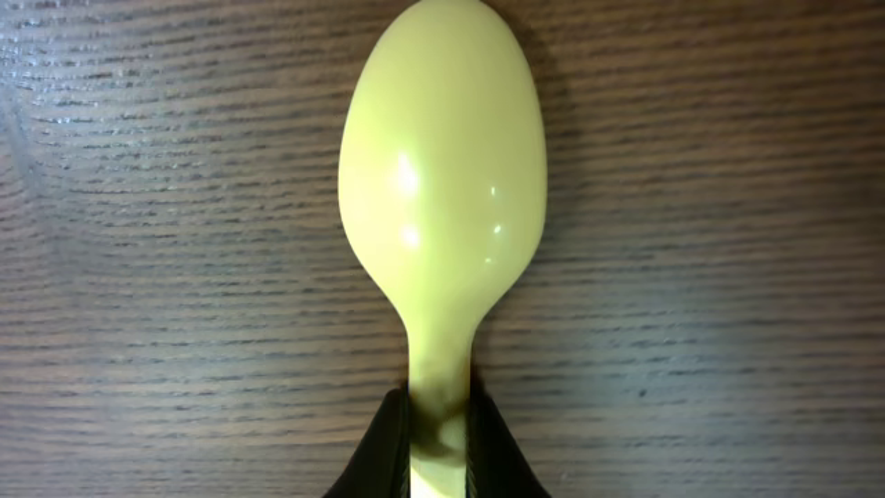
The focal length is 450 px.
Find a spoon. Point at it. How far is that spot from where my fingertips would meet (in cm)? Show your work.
Where the fingertips would meet: pixel (437, 412), depth ≈ 9.5 cm
Spoon: pixel (444, 157), depth ≈ 7.0 cm
Ahead = object depth - fingertip depth = 7.0 - 9.5 = -2.5 cm
Right of the fingertips ≈ 0.1 cm
Down from the fingertips ≈ -4.9 cm
Distance = √(ahead² + right² + down²) = √((-2.5)² + 0.1² + (-4.9)²) = 5.5 cm
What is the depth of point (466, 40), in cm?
6.8
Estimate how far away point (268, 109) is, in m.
0.077
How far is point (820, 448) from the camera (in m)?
0.099
